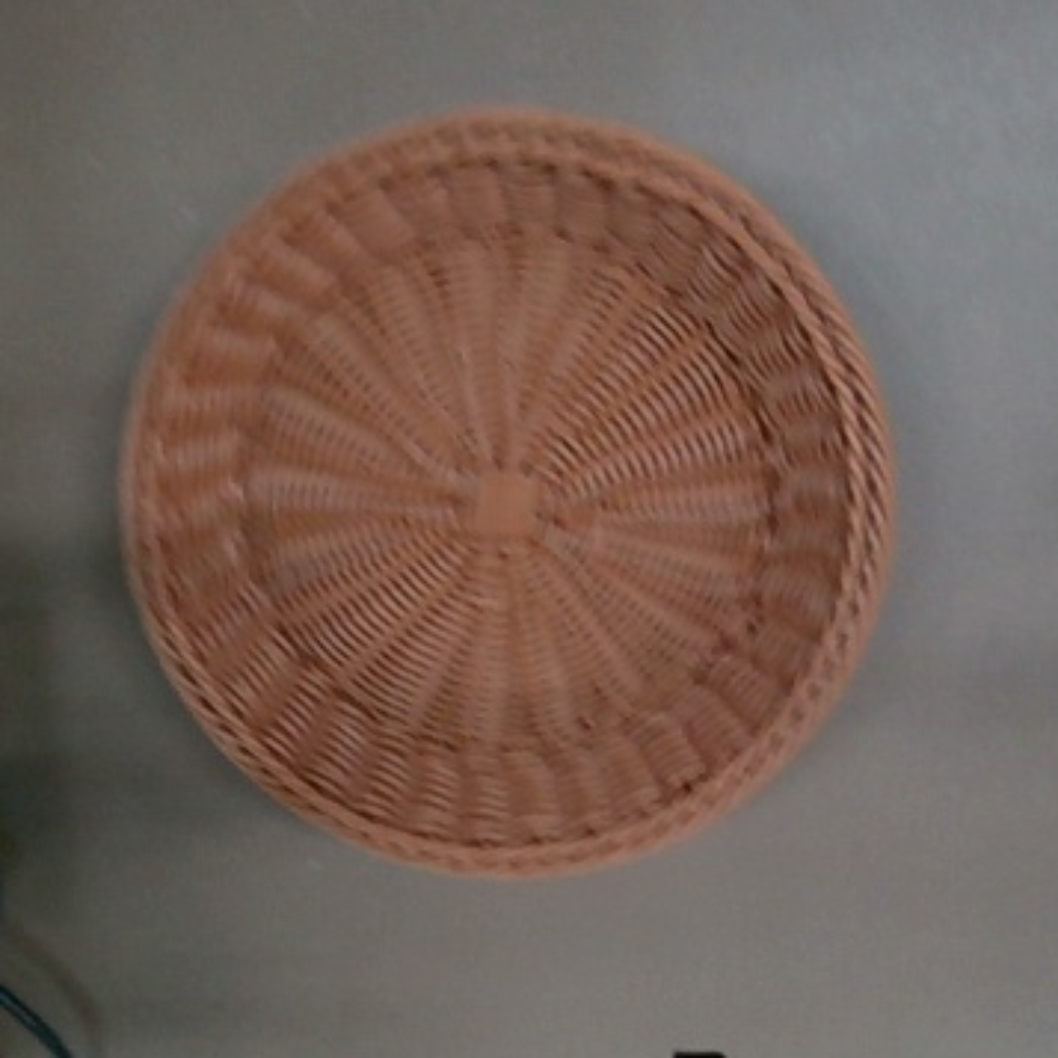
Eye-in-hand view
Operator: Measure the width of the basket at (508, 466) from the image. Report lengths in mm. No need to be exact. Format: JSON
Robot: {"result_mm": 291}
